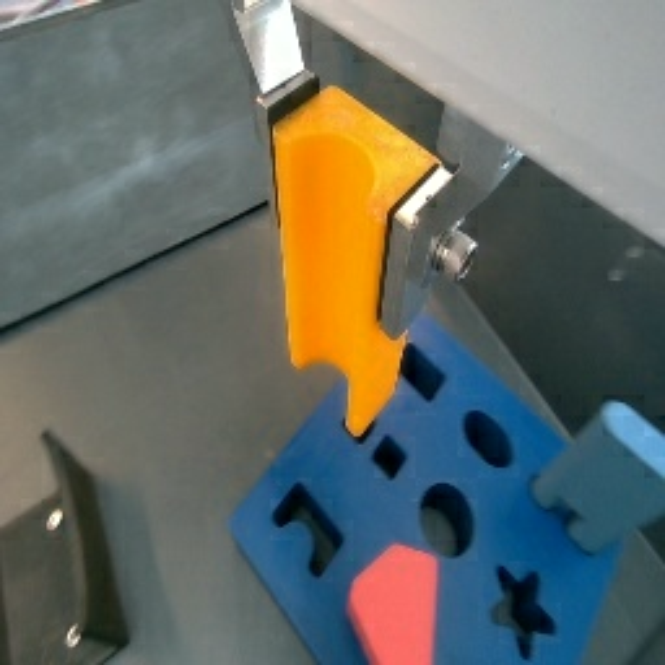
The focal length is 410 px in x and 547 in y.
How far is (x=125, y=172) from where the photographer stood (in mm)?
457

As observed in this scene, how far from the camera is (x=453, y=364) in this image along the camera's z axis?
371 millimetres

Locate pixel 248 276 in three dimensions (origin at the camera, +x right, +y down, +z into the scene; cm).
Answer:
(-9.0, -4.9, 47.3)

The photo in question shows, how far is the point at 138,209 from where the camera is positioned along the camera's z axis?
1.523ft

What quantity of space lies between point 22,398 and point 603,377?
0.555m

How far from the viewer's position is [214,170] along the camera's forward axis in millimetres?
491

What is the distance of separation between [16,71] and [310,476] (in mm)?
432

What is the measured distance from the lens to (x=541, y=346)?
40.4 cm

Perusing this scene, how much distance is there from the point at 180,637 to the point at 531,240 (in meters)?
0.408

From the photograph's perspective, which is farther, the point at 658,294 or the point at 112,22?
the point at 112,22

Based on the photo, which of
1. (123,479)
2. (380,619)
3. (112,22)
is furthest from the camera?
(112,22)

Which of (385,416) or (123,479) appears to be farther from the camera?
(123,479)

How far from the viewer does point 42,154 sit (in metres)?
0.429

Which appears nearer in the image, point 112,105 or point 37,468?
point 37,468

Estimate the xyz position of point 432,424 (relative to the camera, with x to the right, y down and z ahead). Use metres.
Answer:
(0.091, 0.059, 0.345)

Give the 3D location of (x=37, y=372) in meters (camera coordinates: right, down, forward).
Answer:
(-0.296, 0.031, 0.414)

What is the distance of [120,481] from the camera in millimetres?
369

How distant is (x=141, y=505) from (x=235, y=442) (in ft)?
0.297

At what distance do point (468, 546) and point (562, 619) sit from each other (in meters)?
0.069

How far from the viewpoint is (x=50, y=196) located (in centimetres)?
43.4

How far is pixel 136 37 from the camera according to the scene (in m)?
0.453

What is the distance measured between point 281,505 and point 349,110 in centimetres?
24.7

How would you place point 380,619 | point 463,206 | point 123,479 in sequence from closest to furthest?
point 463,206 → point 380,619 → point 123,479
